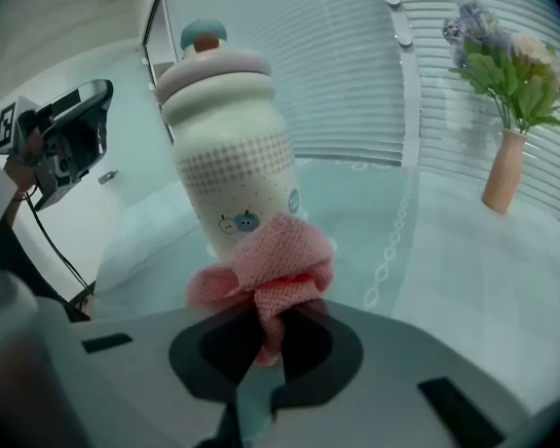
### Tell me how far into the scene the spot at pixel column 378, row 111 sits, measured from the camera.
28.2 cm.

### Tell me how far into the scene the spot at pixel column 374, row 106 sits, measured from the camera.
28.1 cm.

### Tell me how far into the scene the spot at pixel column 168, row 206 sits, measured from the camera.
38.3 cm.

### Tell me how far into the scene the spot at pixel column 304, row 168 sits, measured from the camera.
40.0 cm.

